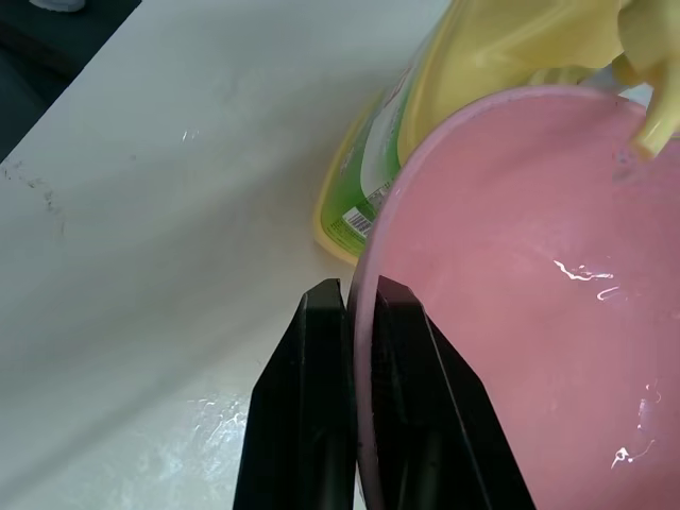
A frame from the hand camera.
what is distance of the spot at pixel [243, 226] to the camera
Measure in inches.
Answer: 11.4 inches.
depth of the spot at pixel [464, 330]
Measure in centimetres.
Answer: 13.3 centimetres.
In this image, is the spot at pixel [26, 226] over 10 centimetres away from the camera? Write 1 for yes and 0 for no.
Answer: 1
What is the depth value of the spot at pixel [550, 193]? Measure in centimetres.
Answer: 13.1 centimetres.
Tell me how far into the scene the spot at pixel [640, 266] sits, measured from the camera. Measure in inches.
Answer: 5.7 inches.
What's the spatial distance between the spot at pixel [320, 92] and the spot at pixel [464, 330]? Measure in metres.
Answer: 0.254 metres.
